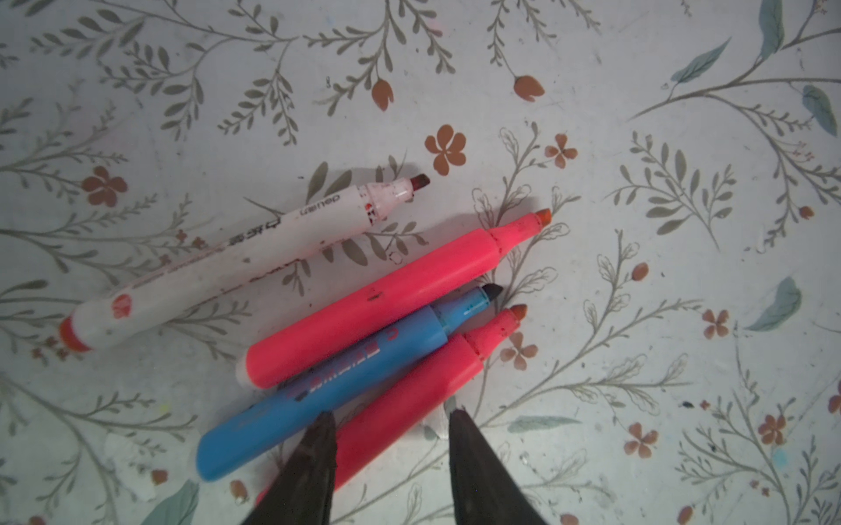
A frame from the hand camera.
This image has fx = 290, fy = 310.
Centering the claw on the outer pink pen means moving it 0.010 meters to the right and 0.002 meters up.
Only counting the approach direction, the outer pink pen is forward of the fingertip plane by 0.012 meters.
